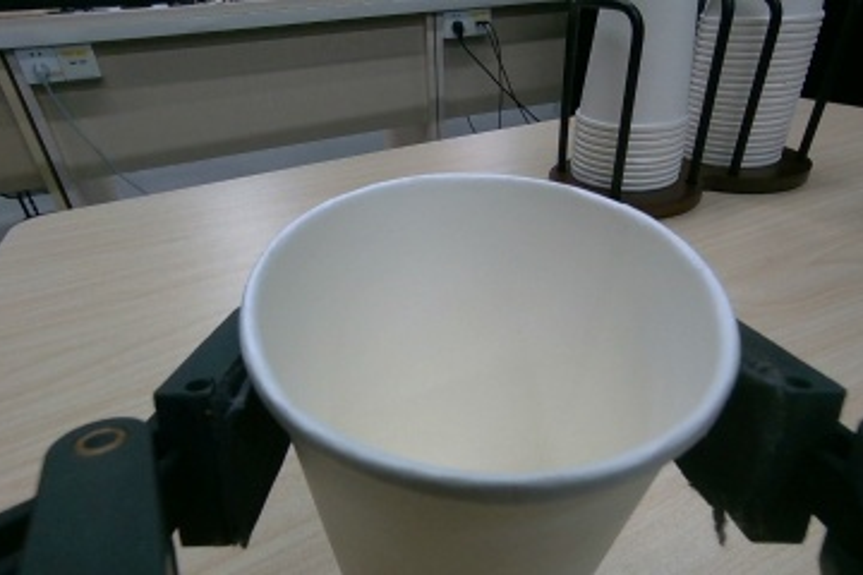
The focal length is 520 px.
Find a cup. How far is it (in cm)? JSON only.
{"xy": [490, 329], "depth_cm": 10.2}
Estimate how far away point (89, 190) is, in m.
1.454
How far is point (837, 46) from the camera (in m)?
0.353
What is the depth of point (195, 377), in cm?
6.9
